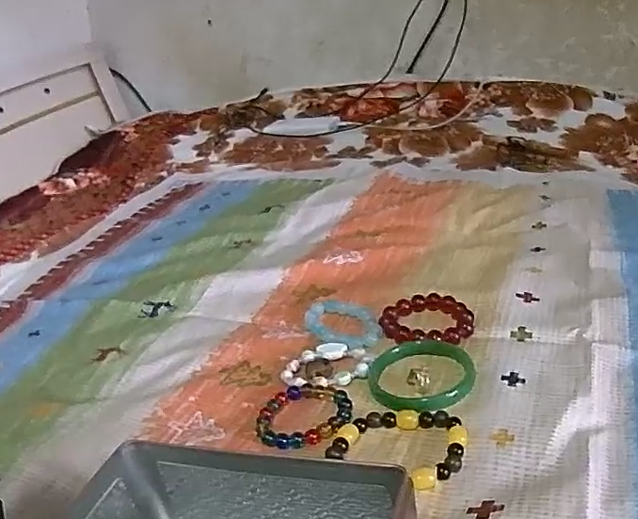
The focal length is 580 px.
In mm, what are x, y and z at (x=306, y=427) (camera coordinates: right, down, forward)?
(-9, 104, 354)

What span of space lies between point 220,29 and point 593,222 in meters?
0.980

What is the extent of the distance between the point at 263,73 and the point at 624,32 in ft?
2.487

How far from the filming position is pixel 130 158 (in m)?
1.142

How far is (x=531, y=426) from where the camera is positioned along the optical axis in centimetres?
31.7

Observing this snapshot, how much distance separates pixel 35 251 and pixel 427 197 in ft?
1.830

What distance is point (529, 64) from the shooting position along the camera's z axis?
1044 millimetres

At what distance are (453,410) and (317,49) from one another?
1023mm

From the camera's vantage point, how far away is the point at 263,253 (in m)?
0.625

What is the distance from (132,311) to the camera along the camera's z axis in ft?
1.778

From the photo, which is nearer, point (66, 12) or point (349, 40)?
point (349, 40)

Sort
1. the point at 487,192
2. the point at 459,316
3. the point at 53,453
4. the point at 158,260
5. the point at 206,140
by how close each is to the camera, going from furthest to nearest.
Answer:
the point at 206,140 > the point at 487,192 > the point at 158,260 > the point at 459,316 > the point at 53,453

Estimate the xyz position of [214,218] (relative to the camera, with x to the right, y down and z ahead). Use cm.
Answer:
(-13.9, -5.7, 76.5)

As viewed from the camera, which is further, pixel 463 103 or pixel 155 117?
pixel 155 117

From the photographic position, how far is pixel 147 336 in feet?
1.602

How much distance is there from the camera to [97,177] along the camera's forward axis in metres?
1.082

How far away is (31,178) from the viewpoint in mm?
1143
